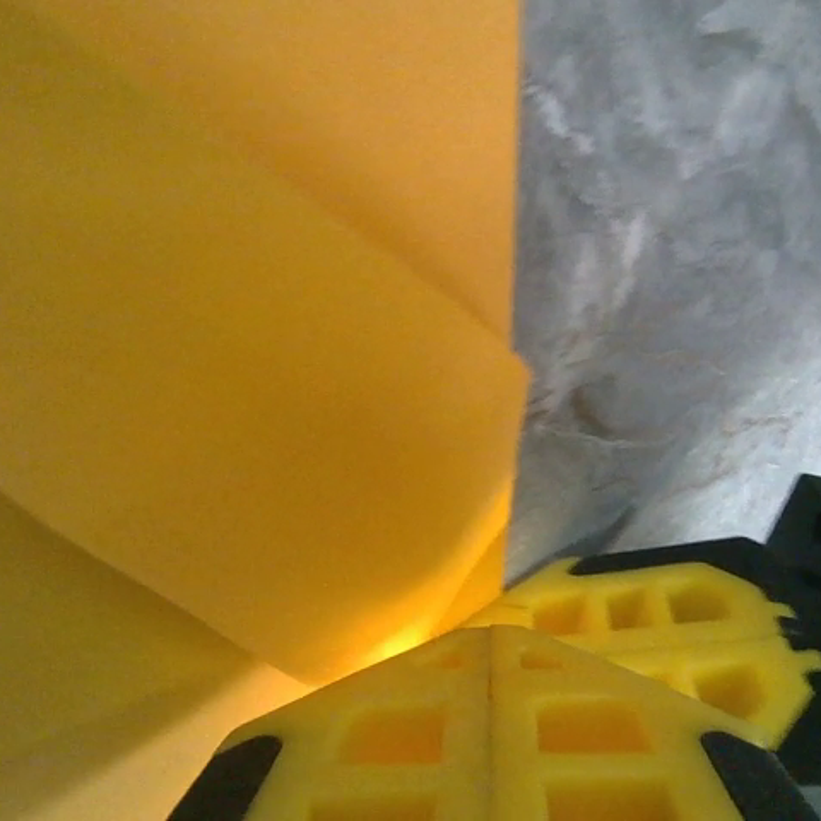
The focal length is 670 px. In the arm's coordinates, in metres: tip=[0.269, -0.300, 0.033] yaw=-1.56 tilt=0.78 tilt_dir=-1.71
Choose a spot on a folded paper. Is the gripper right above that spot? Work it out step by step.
Folded paper: at (177, 341)
Spot straight below the gripper: (415, 604)
Error right in the picture ≈ -0.023 m
Error up in the picture ≈ 0.051 m
Picture right, in the arm's axes = (cos(yaw), sin(yaw)) = (cos(-1.56), sin(-1.56)) = (0.011, -1.000)
Picture up, in the arm's axes = (-sin(yaw), cos(yaw)) = (1.000, 0.011)
Move = error right × picture right + error up × picture up = -0.023 × (0.011, -1.000) + 0.051 × (1.000, 0.011) = (0.051, 0.024) m
Target = tip + move = (0.269, -0.300) + (0.051, 0.024) = (0.320, -0.276) m
Distance to move = √(0.051² + 0.024²) = 0.056 m
Lined up (within 0.02 m)? 0.056 ≥ 0.02, so no
